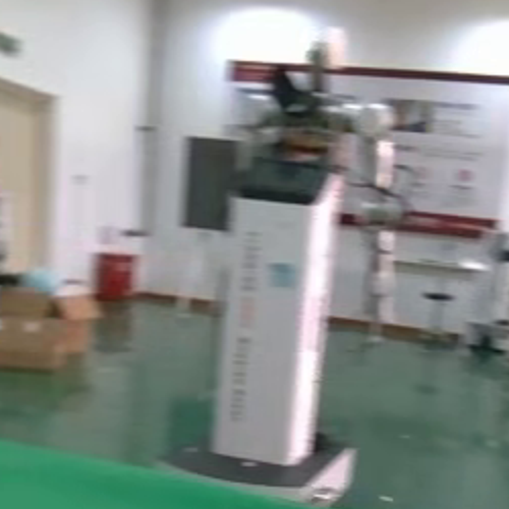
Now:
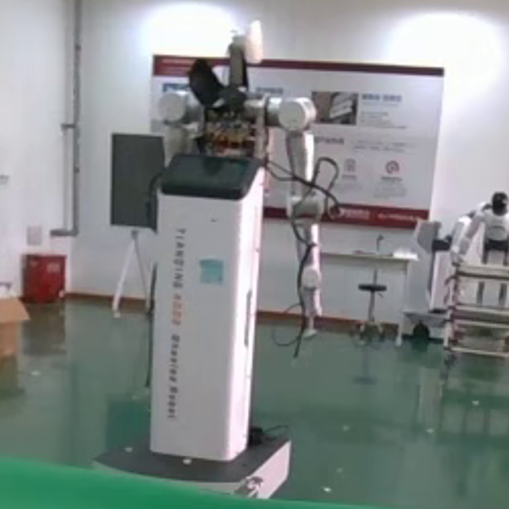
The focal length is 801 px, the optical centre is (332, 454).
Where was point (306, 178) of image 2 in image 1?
[378, 184]
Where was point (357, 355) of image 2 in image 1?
[420, 363]
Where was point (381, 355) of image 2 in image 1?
[445, 364]
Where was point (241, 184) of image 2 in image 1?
[315, 189]
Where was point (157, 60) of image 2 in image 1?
[235, 65]
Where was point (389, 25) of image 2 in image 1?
[467, 33]
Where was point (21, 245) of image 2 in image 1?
[95, 244]
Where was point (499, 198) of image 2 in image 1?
out of view
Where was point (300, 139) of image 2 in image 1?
[374, 146]
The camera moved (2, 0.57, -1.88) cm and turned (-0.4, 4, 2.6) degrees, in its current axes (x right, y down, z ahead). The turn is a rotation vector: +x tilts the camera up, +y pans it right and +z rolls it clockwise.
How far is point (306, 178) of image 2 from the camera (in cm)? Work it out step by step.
In image 1: (378, 184)
Lens distortion: small
With the camera's turn undone = (378, 184) rotated by (0.4, -4, -2.6) degrees = (310, 177)
Parallax in x = 310 - 306 = 4 px, too small to triangulate
Depth by eye ≈ 266.7 cm
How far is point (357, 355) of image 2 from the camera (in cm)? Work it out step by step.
In image 1: (420, 363)
Lens distortion: small
With the camera's turn undone = (420, 363) rotated by (0.4, -4, -2.6) degrees = (359, 355)
Parallax in x = 359 - 357 = 2 px, too small to triangulate
Depth by eye ≈ 596.0 cm
